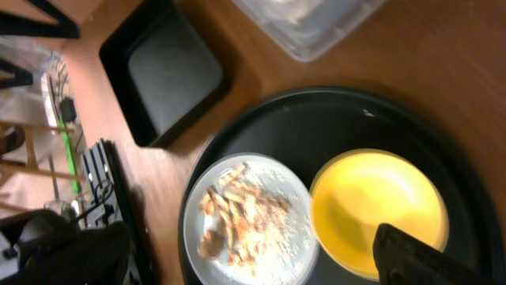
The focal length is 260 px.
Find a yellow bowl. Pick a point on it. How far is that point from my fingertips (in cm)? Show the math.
Where the fingertips would meet: at (250, 235), depth ≈ 9.5 cm
Yellow bowl: at (371, 190), depth ≈ 27.3 cm
Ahead = object depth − fingertip depth = 27.3 − 9.5 = 17.8 cm
Right of the fingertips ≈ 13.0 cm
Down from the fingertips ≈ 1.7 cm
Straight-line distance = √(ahead² + right² + down²) = √(17.8² + 13.0² + 1.7²) = 22.1 cm
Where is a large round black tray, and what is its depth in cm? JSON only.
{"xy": [311, 123], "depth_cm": 33.4}
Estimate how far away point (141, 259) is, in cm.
39.5
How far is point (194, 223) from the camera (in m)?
0.362
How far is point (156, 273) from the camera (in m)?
0.393
